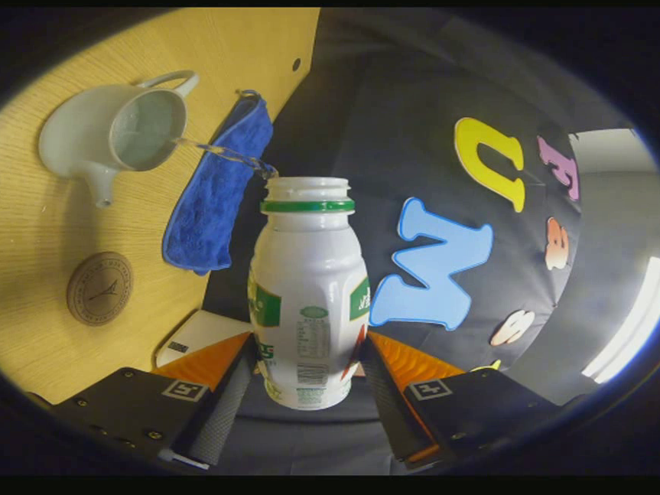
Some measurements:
- straight-line distance the spot at (294, 259) to the white box seen at (196, 333): 35 cm
- camera range to the white box seen at (196, 333): 32 cm
- the round brown coaster seen at (100, 288) camera depth: 12 cm
- the spot at (444, 380) distance to camera: 7 cm
- estimated 3D distance, the spot at (405, 324) to the round brown coaster seen at (100, 288): 61 cm
